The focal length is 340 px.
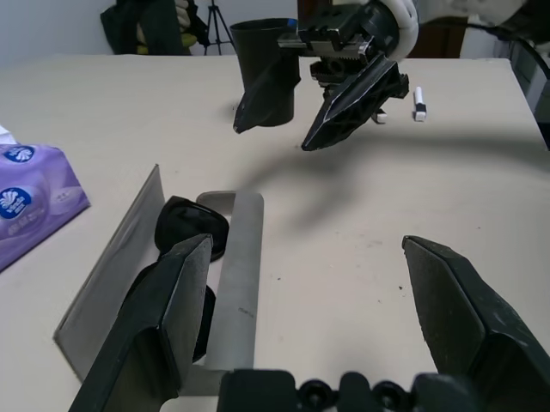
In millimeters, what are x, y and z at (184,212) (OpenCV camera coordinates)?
(-69, 4, 254)

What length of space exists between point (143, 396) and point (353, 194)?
249mm

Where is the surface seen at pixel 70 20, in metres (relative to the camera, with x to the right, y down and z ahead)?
(-0.897, -0.814, 1.456)

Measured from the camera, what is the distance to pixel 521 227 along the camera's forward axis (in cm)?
24.3

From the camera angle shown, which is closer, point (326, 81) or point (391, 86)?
point (391, 86)

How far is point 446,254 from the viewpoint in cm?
9.6

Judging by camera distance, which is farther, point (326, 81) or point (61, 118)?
point (61, 118)

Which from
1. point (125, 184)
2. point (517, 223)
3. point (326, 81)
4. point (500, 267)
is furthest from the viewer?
point (125, 184)

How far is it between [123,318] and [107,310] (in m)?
0.121

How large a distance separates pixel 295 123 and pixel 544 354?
0.395 meters

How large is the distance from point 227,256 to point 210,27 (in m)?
2.462

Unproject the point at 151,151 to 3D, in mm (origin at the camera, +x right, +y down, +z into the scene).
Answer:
(-148, -66, 402)

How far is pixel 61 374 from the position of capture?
0.181 meters

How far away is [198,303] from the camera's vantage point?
0.101 metres

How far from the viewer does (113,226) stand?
0.288 m

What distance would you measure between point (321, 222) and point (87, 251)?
18.6cm

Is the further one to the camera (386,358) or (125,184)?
(125,184)

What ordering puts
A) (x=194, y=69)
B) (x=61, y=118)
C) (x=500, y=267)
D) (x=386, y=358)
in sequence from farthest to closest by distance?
(x=194, y=69), (x=61, y=118), (x=500, y=267), (x=386, y=358)

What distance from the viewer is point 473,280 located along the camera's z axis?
8.6 cm

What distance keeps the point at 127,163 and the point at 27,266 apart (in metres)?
0.161

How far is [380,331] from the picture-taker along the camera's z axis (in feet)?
0.610

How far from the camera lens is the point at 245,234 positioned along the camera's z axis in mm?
228

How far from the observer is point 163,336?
7.5 centimetres
